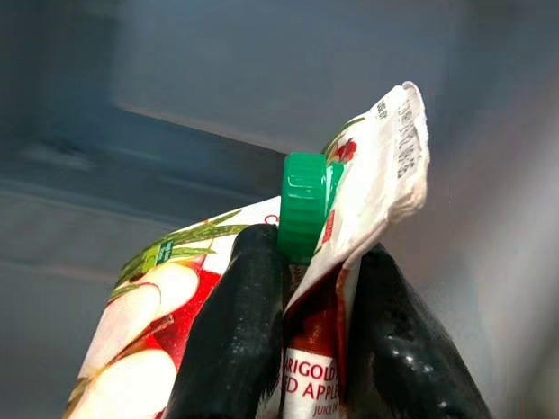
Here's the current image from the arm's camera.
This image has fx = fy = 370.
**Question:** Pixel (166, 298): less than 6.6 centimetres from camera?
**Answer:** No.

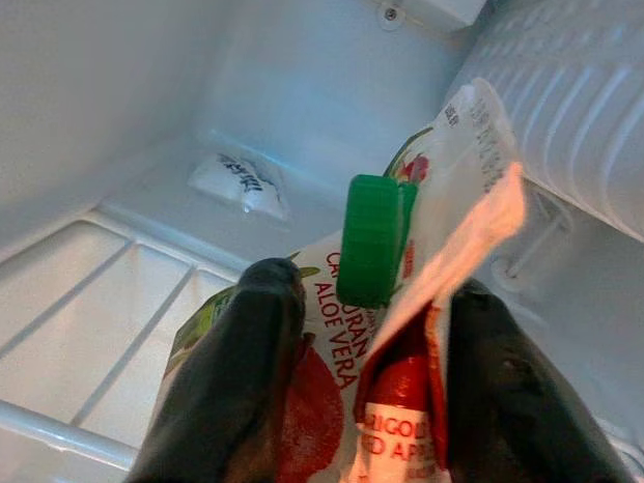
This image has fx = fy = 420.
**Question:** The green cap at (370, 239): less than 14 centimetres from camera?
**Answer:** Yes.

